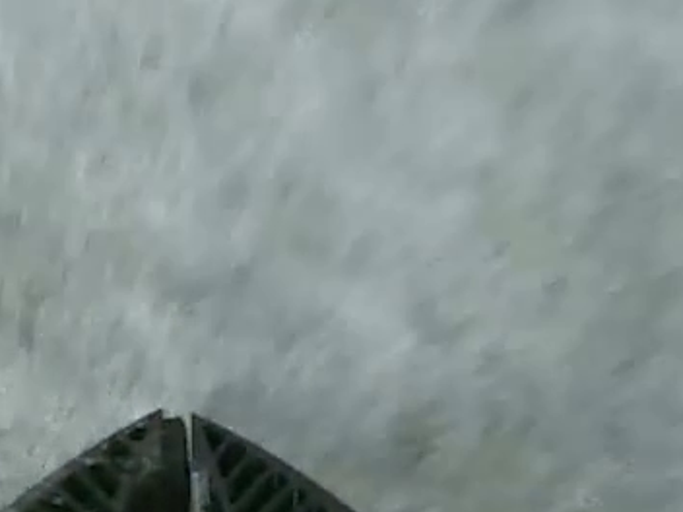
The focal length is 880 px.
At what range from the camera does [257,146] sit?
0.15 metres

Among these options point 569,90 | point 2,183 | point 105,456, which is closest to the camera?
point 105,456

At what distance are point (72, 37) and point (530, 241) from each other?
85 mm

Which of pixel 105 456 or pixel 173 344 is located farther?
pixel 173 344

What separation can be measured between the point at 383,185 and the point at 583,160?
3.6 centimetres

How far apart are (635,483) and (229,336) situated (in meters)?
0.07

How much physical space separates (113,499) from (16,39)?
7.9 cm

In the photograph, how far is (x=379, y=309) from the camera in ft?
0.49

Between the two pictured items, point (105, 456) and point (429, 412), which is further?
point (429, 412)

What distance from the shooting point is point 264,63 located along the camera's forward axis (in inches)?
5.98

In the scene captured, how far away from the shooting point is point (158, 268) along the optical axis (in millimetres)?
143

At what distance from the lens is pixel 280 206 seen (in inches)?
5.88

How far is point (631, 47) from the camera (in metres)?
0.17

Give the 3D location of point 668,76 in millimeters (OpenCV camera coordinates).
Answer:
(58, -32, 168)

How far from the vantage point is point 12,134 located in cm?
14.1

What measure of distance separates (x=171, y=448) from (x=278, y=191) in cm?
5.0

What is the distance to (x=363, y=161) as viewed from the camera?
0.504ft

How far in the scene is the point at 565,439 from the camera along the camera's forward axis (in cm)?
15.5

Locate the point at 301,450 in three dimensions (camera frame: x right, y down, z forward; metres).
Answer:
(-0.007, 0.032, 0.145)

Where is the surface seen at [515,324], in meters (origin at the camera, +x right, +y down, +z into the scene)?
(0.030, 0.012, 0.156)

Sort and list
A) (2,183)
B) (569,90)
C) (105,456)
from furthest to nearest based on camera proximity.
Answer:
(569,90), (2,183), (105,456)

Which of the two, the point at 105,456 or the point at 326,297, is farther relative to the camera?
the point at 326,297
